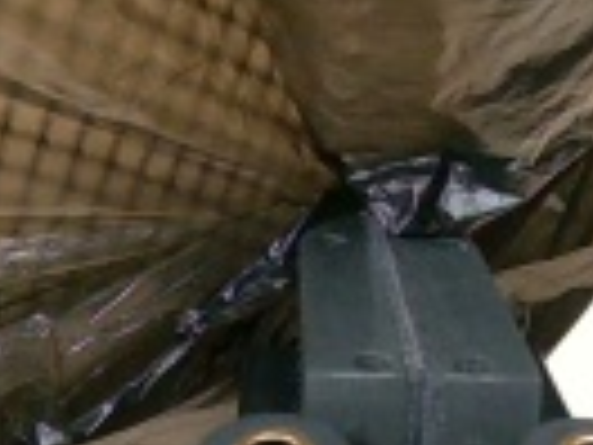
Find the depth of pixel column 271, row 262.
4.3 in
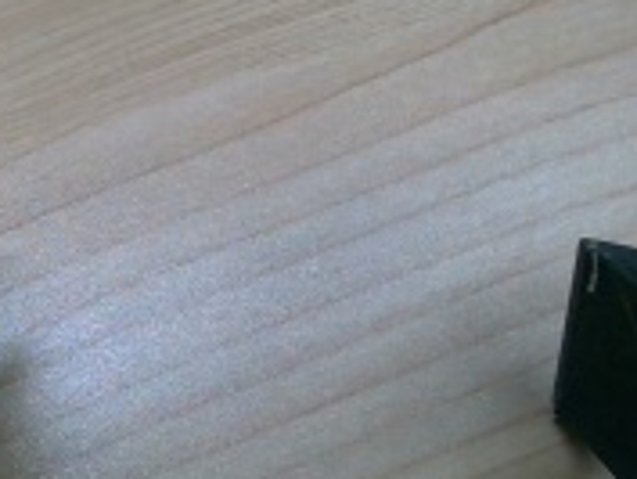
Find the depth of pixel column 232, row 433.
4.0 in
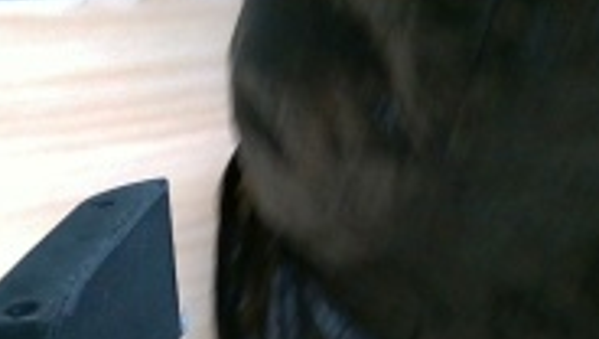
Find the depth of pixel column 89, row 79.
14.0 in
